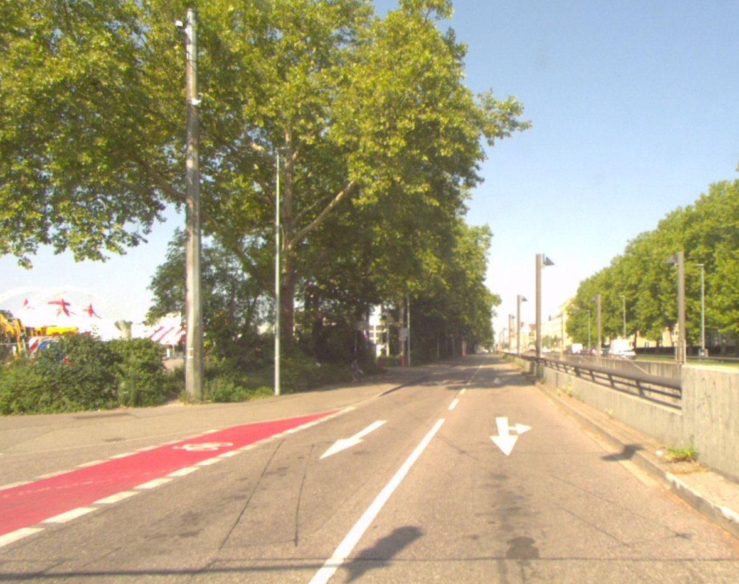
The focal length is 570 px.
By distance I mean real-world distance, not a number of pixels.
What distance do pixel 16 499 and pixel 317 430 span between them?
20.5 ft

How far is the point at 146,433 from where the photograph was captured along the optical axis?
13.4 meters

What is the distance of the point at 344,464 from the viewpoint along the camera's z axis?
28.5 ft

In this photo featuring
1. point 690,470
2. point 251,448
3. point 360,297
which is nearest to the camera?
point 690,470

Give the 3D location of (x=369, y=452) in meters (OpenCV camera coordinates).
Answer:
(0.04, 2.75, 9.63)

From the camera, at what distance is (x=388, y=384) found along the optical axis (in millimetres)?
26806

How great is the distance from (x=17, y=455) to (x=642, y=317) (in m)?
75.2

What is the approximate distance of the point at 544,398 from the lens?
17.8m

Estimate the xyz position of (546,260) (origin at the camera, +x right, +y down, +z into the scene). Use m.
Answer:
(10.02, -1.73, 31.13)

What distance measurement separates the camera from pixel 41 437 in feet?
43.4

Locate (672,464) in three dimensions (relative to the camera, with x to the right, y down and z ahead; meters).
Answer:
(3.39, 1.91, 5.78)

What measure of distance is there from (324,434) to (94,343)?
313 inches

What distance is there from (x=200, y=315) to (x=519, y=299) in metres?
41.7

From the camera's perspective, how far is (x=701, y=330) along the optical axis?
168 ft

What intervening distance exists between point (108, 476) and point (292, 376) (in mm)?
12838

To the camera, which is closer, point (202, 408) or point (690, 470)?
point (690, 470)

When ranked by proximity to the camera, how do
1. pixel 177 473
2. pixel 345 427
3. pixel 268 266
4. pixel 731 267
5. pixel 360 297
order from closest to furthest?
pixel 177 473, pixel 345 427, pixel 268 266, pixel 360 297, pixel 731 267

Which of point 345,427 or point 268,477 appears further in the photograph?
point 345,427

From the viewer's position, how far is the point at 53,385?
53.3ft

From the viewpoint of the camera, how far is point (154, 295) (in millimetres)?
20759

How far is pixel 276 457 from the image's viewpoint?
972 cm

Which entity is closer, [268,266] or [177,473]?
[177,473]

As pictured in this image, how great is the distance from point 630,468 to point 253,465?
5.65 meters
